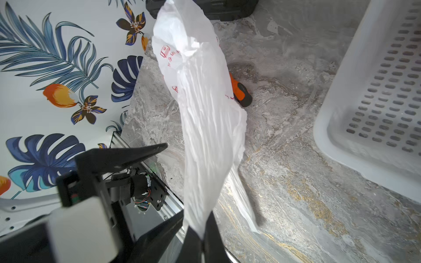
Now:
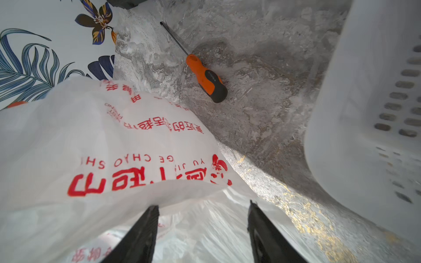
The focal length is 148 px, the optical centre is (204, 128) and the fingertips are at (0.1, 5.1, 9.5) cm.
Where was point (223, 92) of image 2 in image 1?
[250, 100]
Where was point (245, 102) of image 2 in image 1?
[264, 109]
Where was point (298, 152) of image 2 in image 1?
[300, 145]
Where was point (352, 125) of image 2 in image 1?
[334, 129]
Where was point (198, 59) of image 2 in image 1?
[230, 74]
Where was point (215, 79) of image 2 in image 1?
[244, 89]
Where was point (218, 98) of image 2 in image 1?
[245, 104]
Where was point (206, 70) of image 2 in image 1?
[238, 82]
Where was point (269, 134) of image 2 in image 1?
[280, 132]
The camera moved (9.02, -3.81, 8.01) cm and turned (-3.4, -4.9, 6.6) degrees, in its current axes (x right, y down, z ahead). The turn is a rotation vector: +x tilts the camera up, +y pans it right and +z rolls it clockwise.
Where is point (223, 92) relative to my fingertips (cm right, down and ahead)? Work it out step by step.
Same point in image 1: (250, 100)
Lens distortion: small
With the camera's turn undone = (250, 100) rotated by (3.4, 4.9, -6.6) degrees = (261, 84)
Parallax in x = 261 - 223 = 38 px
Pixels from centre = 261 - 204 = 57 px
Depth = (focal length · move right - pixels from centre · move ahead) / parallax = (148 · 9.02 - 57 · 8.01) / 38 = (1334.96 - 456.57) / 38 = 878.39 / 38 = 23.1 cm
Right of the camera ≈ 3.0 cm
Down from the camera ≈ -5.2 cm
Offset = (right, down, depth) - fingertips = (3.0, -5.2, 23.1) - (0.1, 5.1, 9.5) = (2.9, -10.3, 13.6) cm
Between the fingers? no
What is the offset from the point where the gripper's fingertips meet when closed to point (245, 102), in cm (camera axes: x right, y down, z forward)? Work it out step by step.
Same point in image 1: (264, 109)
Lens distortion: small
With the camera's turn undone = (264, 109) rotated by (3.4, 4.9, -6.6) degrees = (277, 91)
Parallax in x = 277 - 245 = 32 px
Pixels from centre = 277 - 204 = 73 px
Depth = (focal length · move right - pixels from centre · move ahead) / parallax = (148 · 9.02 - 73 · 8.01) / 32 = (1334.96 - 584.73) / 32 = 750.23 / 32 = 23.4 cm
Right of the camera ≈ 6.6 cm
Down from the camera ≈ -3.9 cm
Offset = (right, down, depth) - fingertips = (6.6, -3.9, 23.4) - (0.1, 5.1, 9.5) = (6.5, -9.0, 13.9) cm
Between the fingers? no
